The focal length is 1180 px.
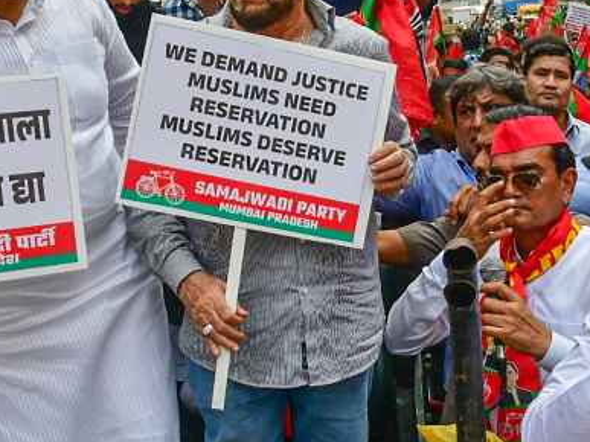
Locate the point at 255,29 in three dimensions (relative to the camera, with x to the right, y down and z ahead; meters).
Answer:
(-0.11, -0.53, 3.27)

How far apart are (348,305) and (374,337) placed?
13 cm

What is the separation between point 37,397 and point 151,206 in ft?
2.08

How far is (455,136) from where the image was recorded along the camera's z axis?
227 inches

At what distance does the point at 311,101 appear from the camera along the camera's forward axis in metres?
3.16

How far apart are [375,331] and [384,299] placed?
1.15 metres

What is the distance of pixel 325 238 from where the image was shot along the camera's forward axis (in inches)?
124

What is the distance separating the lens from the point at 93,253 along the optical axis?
3.40 m

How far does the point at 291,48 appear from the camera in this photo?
3135 millimetres

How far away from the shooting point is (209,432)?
3.35 meters

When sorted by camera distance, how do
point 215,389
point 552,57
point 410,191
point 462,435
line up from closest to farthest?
point 462,435 < point 215,389 < point 410,191 < point 552,57

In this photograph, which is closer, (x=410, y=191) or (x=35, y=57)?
(x=35, y=57)

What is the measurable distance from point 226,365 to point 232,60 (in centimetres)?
81

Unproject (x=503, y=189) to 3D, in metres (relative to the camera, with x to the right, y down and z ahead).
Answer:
(0.60, -0.09, 3.37)

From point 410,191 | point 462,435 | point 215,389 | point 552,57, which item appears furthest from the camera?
point 552,57

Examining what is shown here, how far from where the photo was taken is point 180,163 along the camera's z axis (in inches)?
126

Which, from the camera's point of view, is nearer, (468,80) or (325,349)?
(325,349)

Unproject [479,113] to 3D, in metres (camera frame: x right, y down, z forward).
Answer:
(0.76, -0.44, 4.89)

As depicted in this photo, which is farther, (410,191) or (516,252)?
(410,191)

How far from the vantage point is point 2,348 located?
131 inches

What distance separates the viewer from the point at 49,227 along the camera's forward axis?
3.12 m

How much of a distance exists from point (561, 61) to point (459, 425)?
3.81 metres

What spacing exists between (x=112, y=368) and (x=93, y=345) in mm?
93
